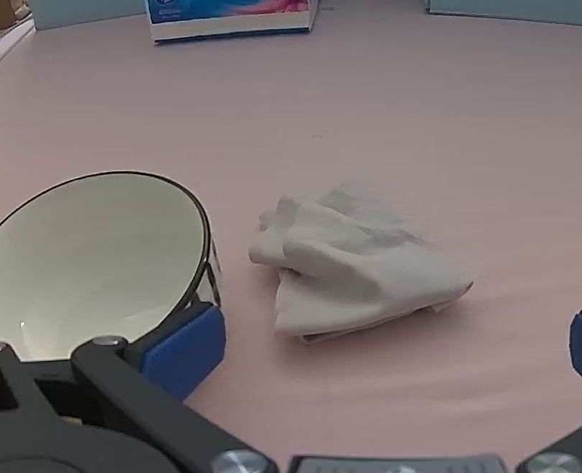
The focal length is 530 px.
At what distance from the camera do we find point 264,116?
365 millimetres

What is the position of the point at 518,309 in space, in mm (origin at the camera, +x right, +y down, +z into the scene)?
(99, 34, 220)

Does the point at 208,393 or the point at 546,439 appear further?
the point at 208,393

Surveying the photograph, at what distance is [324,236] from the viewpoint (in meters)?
0.23

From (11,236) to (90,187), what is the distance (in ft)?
0.15

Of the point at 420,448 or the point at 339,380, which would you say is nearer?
the point at 420,448

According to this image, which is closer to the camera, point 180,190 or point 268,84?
point 180,190

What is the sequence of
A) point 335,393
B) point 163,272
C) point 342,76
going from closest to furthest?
point 335,393
point 163,272
point 342,76

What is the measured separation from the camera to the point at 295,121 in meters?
0.36

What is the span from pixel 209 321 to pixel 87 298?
13.8 centimetres

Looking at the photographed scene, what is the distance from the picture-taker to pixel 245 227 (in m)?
0.28

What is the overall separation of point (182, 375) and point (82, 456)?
4.5cm

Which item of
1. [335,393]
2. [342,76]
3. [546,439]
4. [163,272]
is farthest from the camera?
[342,76]

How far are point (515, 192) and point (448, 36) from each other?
22.1cm

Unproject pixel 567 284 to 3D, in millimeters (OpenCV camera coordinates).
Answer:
(126, 25, 225)

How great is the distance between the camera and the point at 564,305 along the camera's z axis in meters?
0.22

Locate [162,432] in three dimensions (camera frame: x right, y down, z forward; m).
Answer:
(-0.019, 0.027, 0.070)

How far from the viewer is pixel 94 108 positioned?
409 millimetres

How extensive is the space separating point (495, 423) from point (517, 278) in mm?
78

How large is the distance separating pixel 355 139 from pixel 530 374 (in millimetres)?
187

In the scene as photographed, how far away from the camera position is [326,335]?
223mm

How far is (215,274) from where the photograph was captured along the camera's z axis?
201mm

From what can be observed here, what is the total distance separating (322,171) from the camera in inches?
12.28
